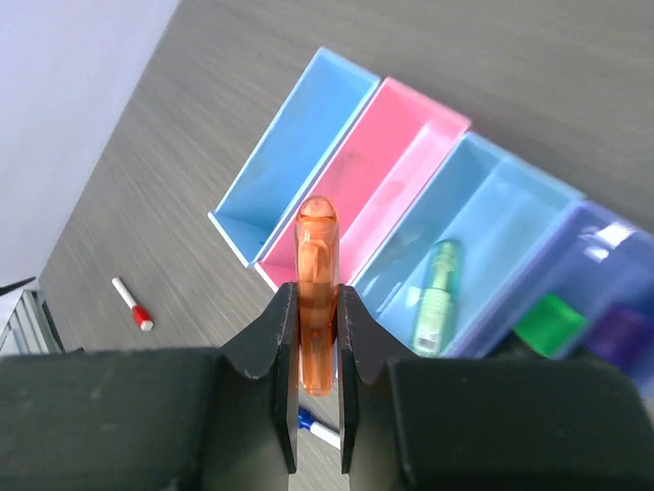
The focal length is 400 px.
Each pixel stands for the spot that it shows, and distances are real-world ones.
How far are the point at 388,118 and the point at 155,338 from each other? Answer: ~37.4 cm
Tell me how far it is between the point at 148,227 and the point at 83,261. Answer: ~16.8 cm
What's the distance to the point at 148,227 from the camera position? Answer: ~52.5 cm
How much depth separates the point at 406,296 from the point at 155,338? Answer: ~17.1 cm
Tell me the distance from the viewpoint to the point at 509,369. Answer: ~3.3 cm
Can you tell if the point at 388,118 is more than 10 cm away from the camera? Answer: Yes
For the log: distance between the point at 509,369 and the point at 406,296? Answer: ~27.9 cm
is the camera less than 50 cm away from the point at 83,261 Answer: No
